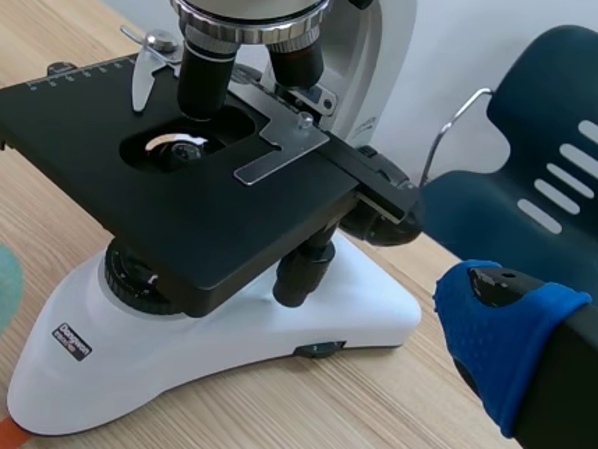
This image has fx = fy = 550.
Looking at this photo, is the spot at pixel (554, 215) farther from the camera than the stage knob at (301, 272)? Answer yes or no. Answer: yes
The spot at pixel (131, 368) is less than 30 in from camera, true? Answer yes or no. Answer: yes
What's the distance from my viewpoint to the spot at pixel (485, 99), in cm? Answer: It's 117.7 cm away.
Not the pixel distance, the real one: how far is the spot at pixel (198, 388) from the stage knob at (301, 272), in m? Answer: About 0.119 m, straight-line.
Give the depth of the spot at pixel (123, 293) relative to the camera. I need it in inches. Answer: I'd estimate 11.6 in.
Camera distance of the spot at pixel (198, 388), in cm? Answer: Roughly 35.7 cm.
